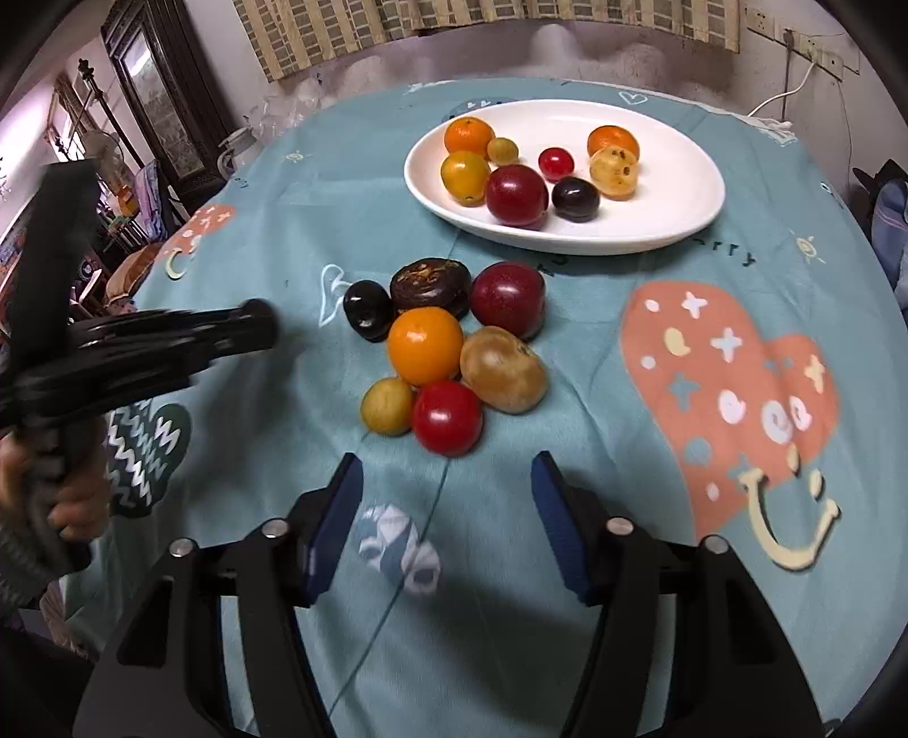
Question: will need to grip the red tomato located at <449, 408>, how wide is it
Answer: Approximately 0.030 metres.

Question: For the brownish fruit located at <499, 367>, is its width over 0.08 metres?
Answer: No.

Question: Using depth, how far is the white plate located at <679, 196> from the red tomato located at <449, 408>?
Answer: Approximately 0.234 metres.

